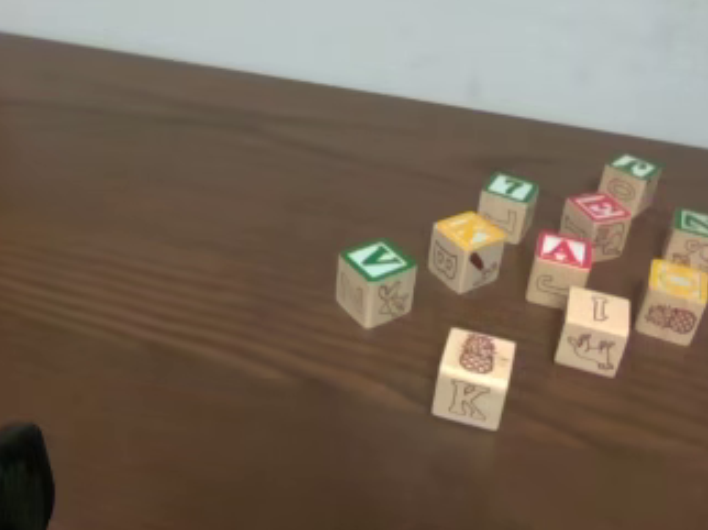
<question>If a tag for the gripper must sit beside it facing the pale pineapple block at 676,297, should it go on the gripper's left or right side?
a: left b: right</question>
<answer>b</answer>
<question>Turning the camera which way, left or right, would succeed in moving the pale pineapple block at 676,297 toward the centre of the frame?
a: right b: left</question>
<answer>a</answer>
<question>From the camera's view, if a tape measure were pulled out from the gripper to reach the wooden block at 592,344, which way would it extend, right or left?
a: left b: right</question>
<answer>b</answer>
